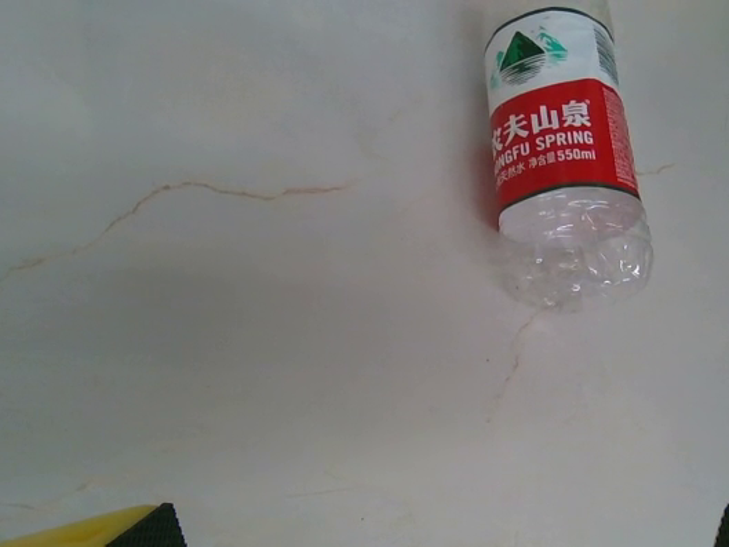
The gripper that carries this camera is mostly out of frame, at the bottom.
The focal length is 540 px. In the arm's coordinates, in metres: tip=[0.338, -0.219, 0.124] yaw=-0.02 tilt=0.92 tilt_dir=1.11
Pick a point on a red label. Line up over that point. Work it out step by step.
Red label: at (560, 134)
Where the gripper would land: (292, 532)
Offset right in the picture ≈ 0.084 m
Offset up in the picture ≈ 0.155 m
Picture right, in the arm's axes = (cos(yaw), sin(yaw)) = (cos(-0.02), sin(-0.02)) = (1.000, -0.020)
Picture up, in the arm's axes = (-sin(yaw), cos(yaw)) = (0.020, 1.000)
Move = offset right × picture right + offset up × picture up = 0.084 × (1.000, -0.020) + 0.155 × (0.020, 1.000) = (0.087, 0.153) m
Goal = tip + move = (0.338, -0.219) + (0.087, 0.153) = (0.425, -0.066) m
Length of the move = √(0.087² + 0.153²) = 0.176 m
Lined up already (within 0.02 m)? 0.176 ≥ 0.02, so no
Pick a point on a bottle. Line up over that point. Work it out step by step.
Bottle: at (575, 228)
Where the gripper would land: (292, 532)
Offset right in the picture ≈ 0.093 m
Offset up in the picture ≈ 0.115 m
Picture right, in the arm's axes = (cos(yaw), sin(yaw)) = (cos(-0.02), sin(-0.02)) = (1.000, -0.020)
Picture up, in the arm's axes = (-sin(yaw), cos(yaw)) = (0.020, 1.000)
Move = offset right × picture right + offset up × picture up = 0.093 × (1.000, -0.020) + 0.115 × (0.020, 1.000) = (0.095, 0.113) m
Goal = tip + move = (0.338, -0.219) + (0.095, 0.113) = (0.433, -0.106) m
Length of the move = √(0.095² + 0.113²) = 0.148 m
Lined up already (within 0.02 m)? 0.148 ≥ 0.02, so no
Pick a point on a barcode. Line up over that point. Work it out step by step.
Barcode: at (605, 47)
Where the gripper would land: (292, 532)
Offset right in the picture ≈ 0.110 m
Offset up in the picture ≈ 0.207 m
Picture right, in the arm's axes = (cos(yaw), sin(yaw)) = (cos(-0.02), sin(-0.02)) = (1.000, -0.020)
Picture up, in the arm's axes = (-sin(yaw), cos(yaw)) = (0.020, 1.000)
Move = offset right × picture right + offset up × picture up = 0.110 × (1.000, -0.020) + 0.207 × (0.020, 1.000) = (0.114, 0.205) m
Goal = tip + move = (0.338, -0.219) + (0.114, 0.205) = (0.452, -0.014) m
Length of the move = √(0.114² + 0.205²) = 0.235 m
Lined up already (within 0.02 m)? 0.235 ≥ 0.02, so no
